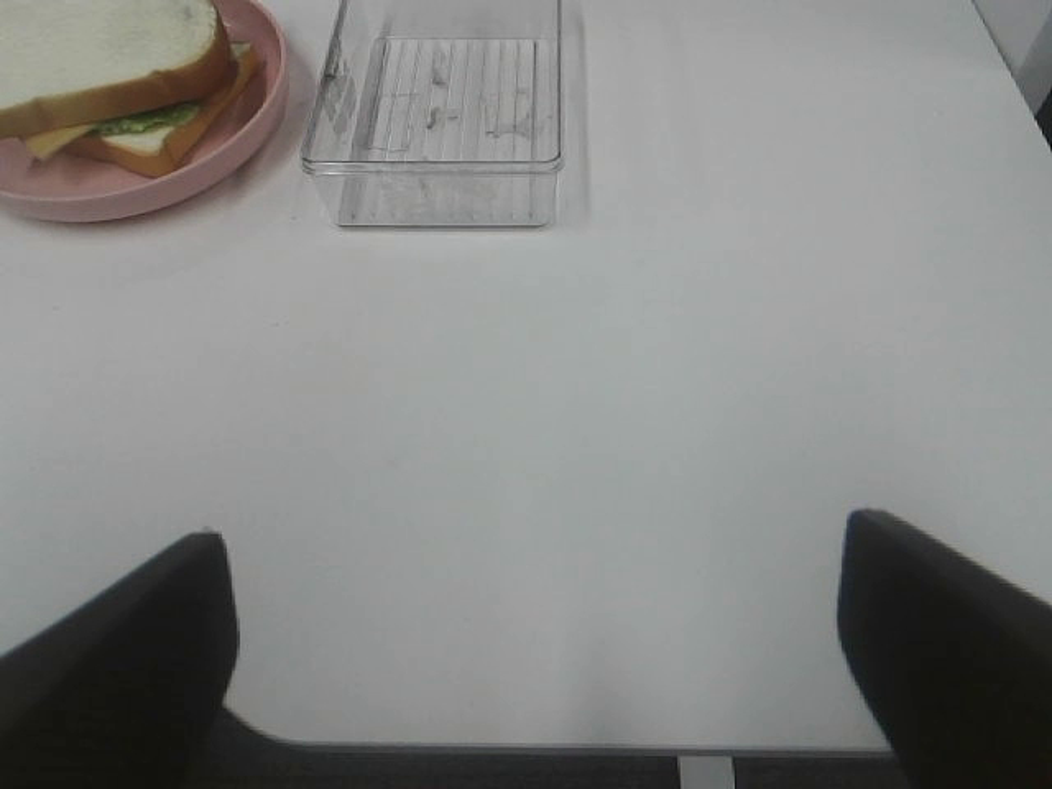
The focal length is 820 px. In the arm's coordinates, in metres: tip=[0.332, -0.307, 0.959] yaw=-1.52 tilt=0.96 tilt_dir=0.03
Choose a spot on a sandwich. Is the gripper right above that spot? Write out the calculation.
Sandwich: at (117, 74)
Where the gripper would land: (488, 786)
Gap right in the picture ≈ -0.206 m
Gap up in the picture ≈ 0.337 m
Picture right, in the arm's axes = (cos(yaw), sin(yaw)) = (cos(-1.52), sin(-1.52)) = (0.051, -0.999)
Picture up, in the arm's axes = (-sin(yaw), cos(yaw)) = (0.999, 0.051)
Move = gap right · picture right + gap up · picture up = -0.206 · (0.051, -0.999) + 0.337 · (0.999, 0.051) = (0.326, 0.223) m
Target = tip + move = (0.332, -0.307) + (0.326, 0.223) = (0.658, -0.084) m
Length of the move = √(0.326² + 0.223²) = 0.395 m
Lined up (within 0.02 m)? 0.395 ≥ 0.02, so no
